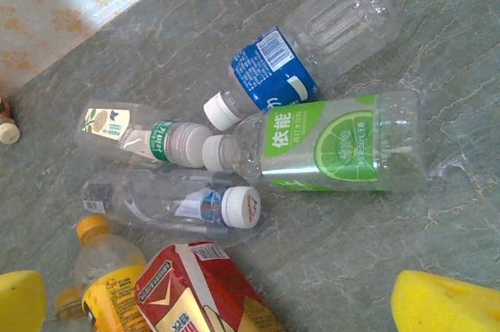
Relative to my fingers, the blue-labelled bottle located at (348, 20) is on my right.
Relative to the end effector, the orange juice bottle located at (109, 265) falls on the left.
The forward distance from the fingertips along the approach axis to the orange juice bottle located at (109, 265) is 0.15 metres.
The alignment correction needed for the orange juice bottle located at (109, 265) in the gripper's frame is 0.09 metres to the left and 0.14 metres down.
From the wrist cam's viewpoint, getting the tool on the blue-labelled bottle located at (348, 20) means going up.
